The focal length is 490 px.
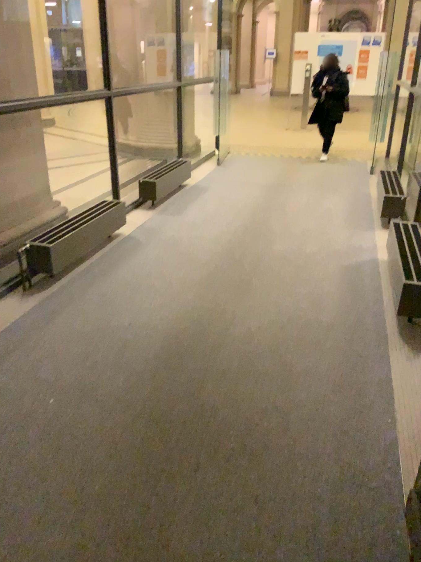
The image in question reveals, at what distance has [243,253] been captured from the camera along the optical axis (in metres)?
3.98

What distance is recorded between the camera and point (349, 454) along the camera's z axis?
197 cm

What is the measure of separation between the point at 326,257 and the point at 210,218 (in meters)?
1.35

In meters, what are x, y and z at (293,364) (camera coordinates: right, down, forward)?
(0.43, 0.43, 2.56)

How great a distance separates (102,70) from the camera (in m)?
4.28

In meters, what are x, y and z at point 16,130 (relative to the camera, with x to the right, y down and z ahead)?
(-1.49, -1.15, 3.76)

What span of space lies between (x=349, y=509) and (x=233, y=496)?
406 mm

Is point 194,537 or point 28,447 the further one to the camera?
point 28,447

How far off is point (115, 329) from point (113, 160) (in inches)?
83.3

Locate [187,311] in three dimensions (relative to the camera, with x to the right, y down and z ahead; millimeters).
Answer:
(-143, 187, 3073)

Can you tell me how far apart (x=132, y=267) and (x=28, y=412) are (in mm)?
1691

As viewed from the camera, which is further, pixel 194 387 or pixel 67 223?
pixel 67 223

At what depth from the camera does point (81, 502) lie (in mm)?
1740

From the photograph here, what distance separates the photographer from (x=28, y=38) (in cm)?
375

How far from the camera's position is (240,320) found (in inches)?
117

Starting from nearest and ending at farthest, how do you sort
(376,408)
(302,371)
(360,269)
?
1. (376,408)
2. (302,371)
3. (360,269)

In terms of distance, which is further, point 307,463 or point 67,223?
point 67,223

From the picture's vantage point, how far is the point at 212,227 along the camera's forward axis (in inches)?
180

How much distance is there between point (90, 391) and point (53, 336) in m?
0.60

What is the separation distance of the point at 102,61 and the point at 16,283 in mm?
2166

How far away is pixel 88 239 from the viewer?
3.82m

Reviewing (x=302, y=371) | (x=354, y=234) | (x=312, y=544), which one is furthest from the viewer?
(x=354, y=234)

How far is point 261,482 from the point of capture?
1.84 m
